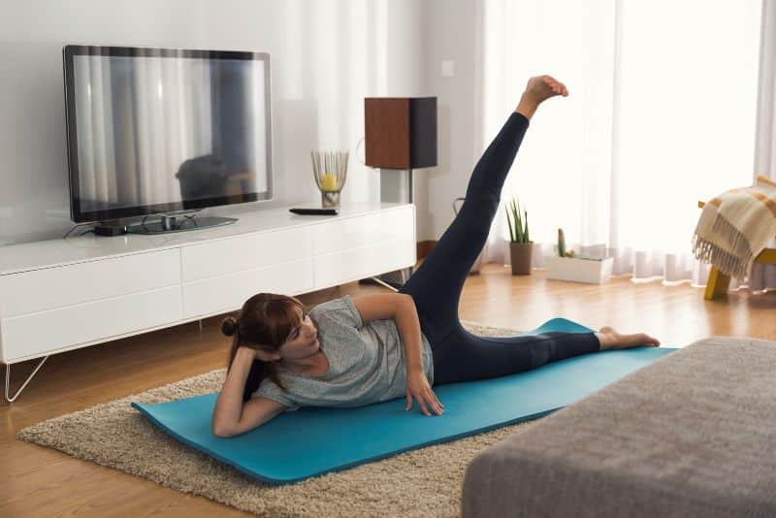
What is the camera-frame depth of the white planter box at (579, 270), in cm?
551.2
